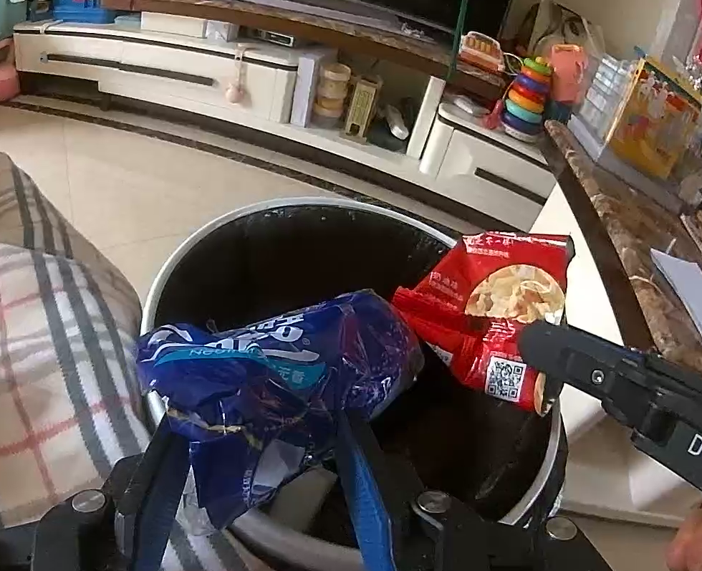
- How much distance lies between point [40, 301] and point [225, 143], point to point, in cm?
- 123.1 centimeters.
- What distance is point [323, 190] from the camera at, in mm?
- 1232 millimeters.
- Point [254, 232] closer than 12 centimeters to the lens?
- No.
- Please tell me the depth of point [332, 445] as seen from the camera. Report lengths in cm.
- 11.7 centimeters.
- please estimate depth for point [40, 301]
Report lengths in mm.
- 170 millimeters.
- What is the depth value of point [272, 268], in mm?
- 258 millimeters.
